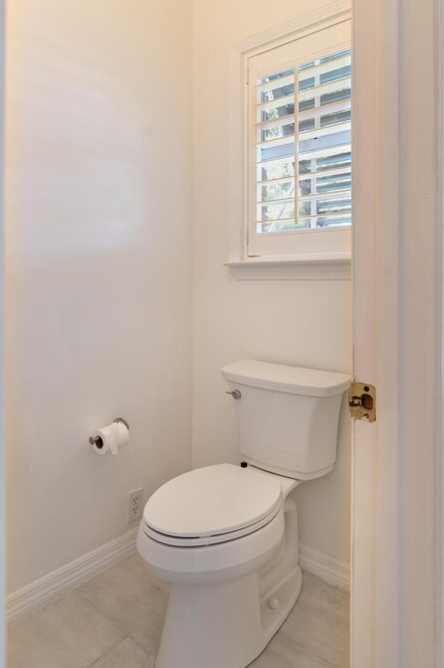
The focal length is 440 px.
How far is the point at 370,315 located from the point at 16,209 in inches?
45.5

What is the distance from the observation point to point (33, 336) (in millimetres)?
1434

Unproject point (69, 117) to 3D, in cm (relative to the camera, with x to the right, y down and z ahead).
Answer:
(-54, -77, 145)

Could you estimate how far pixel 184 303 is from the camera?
199 centimetres

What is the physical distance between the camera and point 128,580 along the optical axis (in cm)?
169

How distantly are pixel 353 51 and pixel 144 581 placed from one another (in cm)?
175

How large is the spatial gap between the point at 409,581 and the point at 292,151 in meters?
1.44

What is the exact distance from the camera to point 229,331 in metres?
1.90

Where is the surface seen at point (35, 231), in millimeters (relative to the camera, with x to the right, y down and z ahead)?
(-617, -341, 1398)

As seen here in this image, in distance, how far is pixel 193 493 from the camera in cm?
141

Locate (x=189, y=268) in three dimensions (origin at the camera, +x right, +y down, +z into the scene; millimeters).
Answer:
(-152, -312, 2000)

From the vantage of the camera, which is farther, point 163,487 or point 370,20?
point 163,487

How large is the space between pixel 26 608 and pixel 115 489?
0.43 meters

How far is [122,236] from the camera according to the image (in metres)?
1.68

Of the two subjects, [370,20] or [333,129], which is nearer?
[370,20]

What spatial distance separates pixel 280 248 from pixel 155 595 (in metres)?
1.33

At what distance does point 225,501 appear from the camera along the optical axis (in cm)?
136

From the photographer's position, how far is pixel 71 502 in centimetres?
160

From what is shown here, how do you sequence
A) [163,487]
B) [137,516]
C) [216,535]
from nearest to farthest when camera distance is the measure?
1. [216,535]
2. [163,487]
3. [137,516]

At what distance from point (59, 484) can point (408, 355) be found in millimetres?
1301

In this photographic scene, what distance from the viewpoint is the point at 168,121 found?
1.81 meters

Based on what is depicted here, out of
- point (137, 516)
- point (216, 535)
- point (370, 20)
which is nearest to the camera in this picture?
point (370, 20)

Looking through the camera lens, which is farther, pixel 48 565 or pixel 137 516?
pixel 137 516
